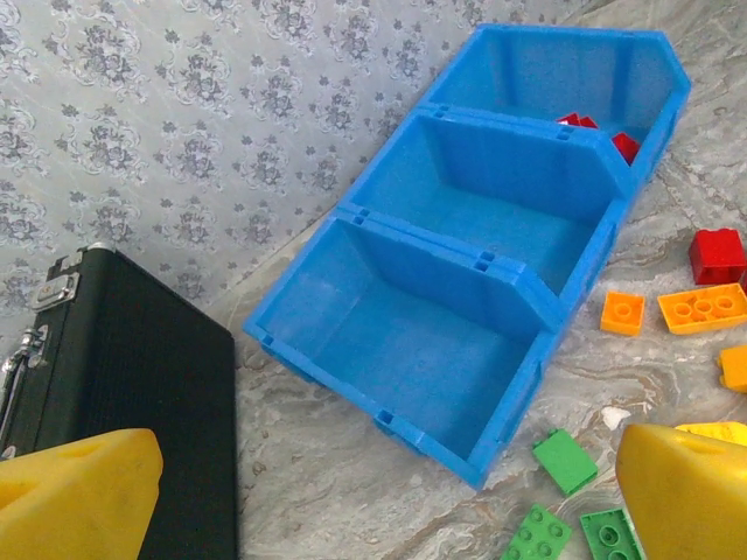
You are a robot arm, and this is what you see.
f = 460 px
How far is it from the tray at column 467, row 263 over to the black case at column 117, row 373 in centimeters?

29.3 centimeters

Could you tell me the width of the tray in centimeters?

25.3 centimeters

How far does the camera sit from the tray in centimeters?

38.0 centimeters

